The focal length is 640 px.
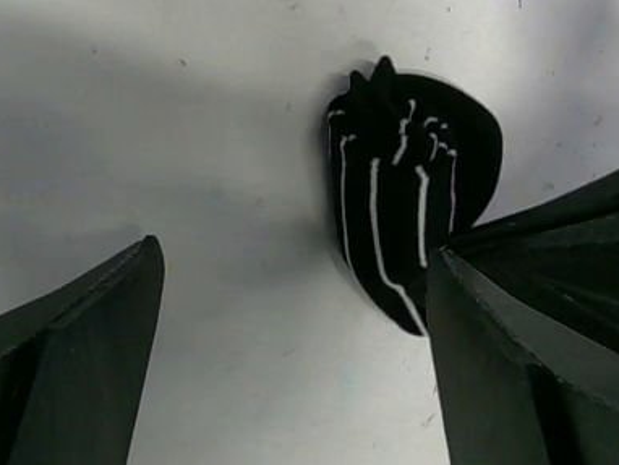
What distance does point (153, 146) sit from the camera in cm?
16.1

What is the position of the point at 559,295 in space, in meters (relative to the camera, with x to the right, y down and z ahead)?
(0.072, 0.018, 0.184)

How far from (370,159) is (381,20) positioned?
46mm

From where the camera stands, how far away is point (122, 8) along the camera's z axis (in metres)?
0.15

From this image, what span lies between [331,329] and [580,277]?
8.2cm

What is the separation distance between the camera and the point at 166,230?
0.17 meters

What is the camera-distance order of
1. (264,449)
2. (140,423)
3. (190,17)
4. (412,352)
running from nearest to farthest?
(190,17)
(140,423)
(264,449)
(412,352)

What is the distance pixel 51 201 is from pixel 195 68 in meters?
0.05

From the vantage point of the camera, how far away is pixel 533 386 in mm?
76

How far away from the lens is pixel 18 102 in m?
0.14

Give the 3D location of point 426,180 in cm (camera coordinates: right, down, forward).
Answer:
(3.2, -1.4, 17.5)

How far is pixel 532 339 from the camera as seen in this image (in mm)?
91

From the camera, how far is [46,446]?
0.296 feet

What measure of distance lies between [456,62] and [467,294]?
4.85 inches

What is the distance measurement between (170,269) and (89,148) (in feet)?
0.13

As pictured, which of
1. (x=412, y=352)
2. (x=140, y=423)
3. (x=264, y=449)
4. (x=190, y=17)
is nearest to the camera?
(x=190, y=17)

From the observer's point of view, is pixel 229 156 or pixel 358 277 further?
pixel 358 277

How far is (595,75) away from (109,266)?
21.8 centimetres

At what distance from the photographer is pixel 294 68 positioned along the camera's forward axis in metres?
0.18

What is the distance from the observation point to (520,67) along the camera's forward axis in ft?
0.75

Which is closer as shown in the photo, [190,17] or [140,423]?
[190,17]

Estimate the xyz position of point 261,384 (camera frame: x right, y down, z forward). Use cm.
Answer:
(-1.5, 4.8, 20.8)

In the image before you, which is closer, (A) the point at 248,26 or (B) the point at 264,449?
(A) the point at 248,26
